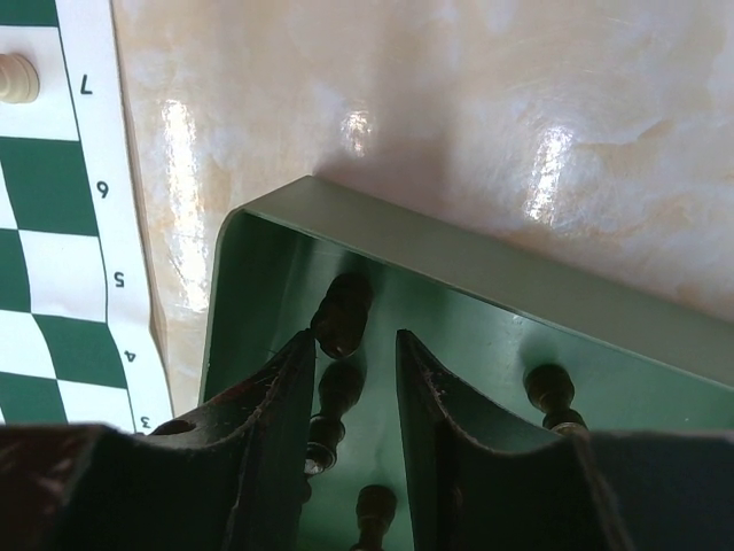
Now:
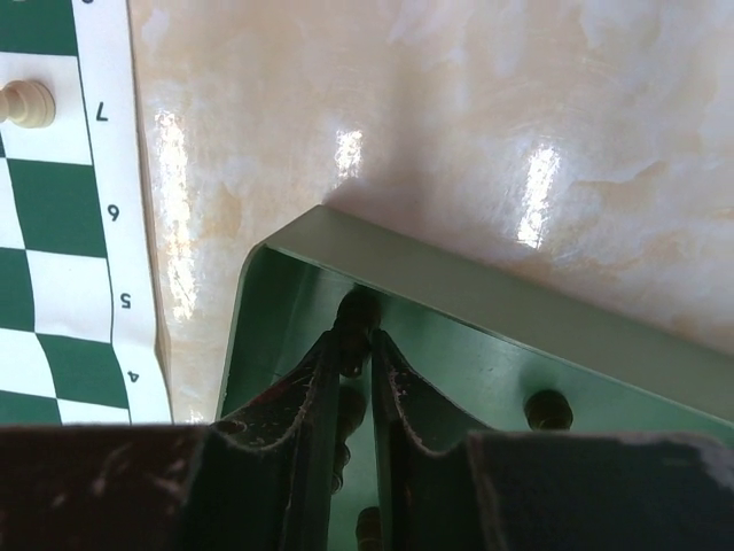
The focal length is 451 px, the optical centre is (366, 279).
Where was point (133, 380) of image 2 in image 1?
[130, 360]
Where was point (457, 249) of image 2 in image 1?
[452, 219]
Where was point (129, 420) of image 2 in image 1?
[127, 400]
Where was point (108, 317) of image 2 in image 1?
[102, 296]
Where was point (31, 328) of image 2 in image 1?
[27, 309]
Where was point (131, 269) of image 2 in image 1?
[123, 247]
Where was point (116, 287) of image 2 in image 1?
[109, 266]
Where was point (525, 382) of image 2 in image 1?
[526, 357]
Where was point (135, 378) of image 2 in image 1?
[132, 357]
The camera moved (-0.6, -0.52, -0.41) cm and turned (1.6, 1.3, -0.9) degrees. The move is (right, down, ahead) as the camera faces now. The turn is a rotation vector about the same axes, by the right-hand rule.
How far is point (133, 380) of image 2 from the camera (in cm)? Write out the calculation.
Same point in image 1: (130, 360)
Lens distortion: small
With the camera's turn undone = (130, 360) rotated by (-1.6, -1.3, 0.9) degrees = (114, 370)
Parallax in x = 114 - 133 = -19 px
Pixels from centre = 114 - 366 = -252 px
Depth = (focal length × move right - pixels from centre × move ahead) / parallax = (451 × (-0.6) - (-252) × (-0.41)) / (-19) = (-270.6 - 103.32) / (-19) = -373.92 / (-19) = 19.7 cm
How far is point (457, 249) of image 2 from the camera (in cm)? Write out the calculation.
Same point in image 1: (452, 219)
Lens distortion: small
With the camera's turn undone = (452, 219) rotated by (-1.6, -1.3, 0.9) degrees = (442, 233)
Parallax in y = 233 - 249 = -16 px
Pixels from centre = 233 - 279 = -46 px
Depth = (focal length × move down - pixels from centre × move ahead) / parallax = (451 × (-0.52) - (-46) × (-0.41)) / (-16) = (-234.52 - 18.86) / (-16) = -253.38 / (-16) = 15.8 cm
